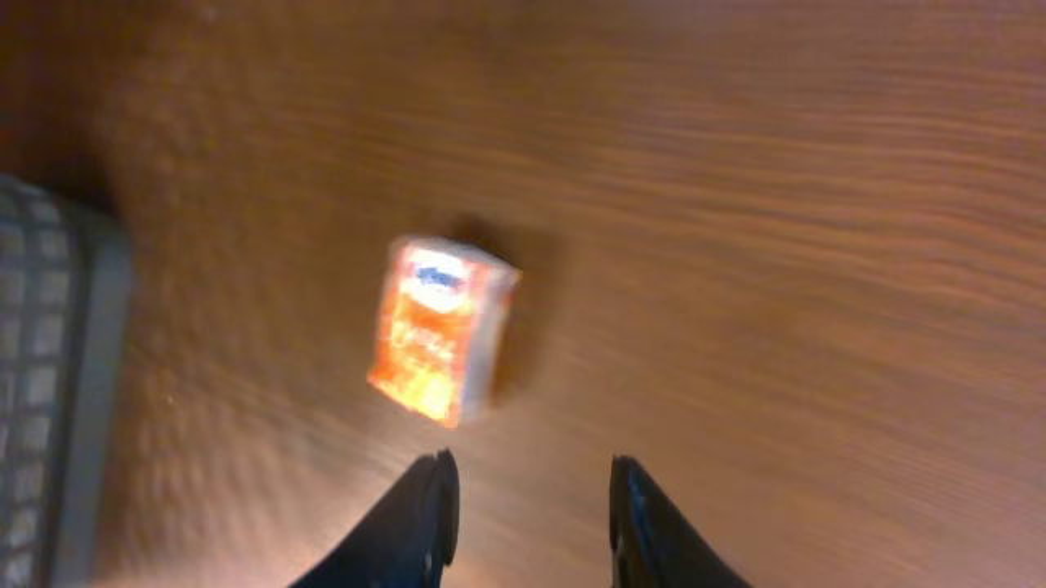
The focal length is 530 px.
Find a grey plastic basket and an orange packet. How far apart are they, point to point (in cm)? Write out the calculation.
Grey plastic basket: pixel (62, 244), depth ≈ 34.7 cm
Orange packet: pixel (448, 280), depth ≈ 22.7 cm
Difference across the image ≈ 27.2 cm
Depth difference = 34.7 - 22.7 = 12.0 cm
Straight-line distance = √(difference across the image² + depth difference²) = √(27.2² + 12.0²) = 29.7 cm
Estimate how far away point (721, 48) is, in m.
0.200
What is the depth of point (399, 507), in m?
0.073
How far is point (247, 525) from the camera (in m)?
0.336
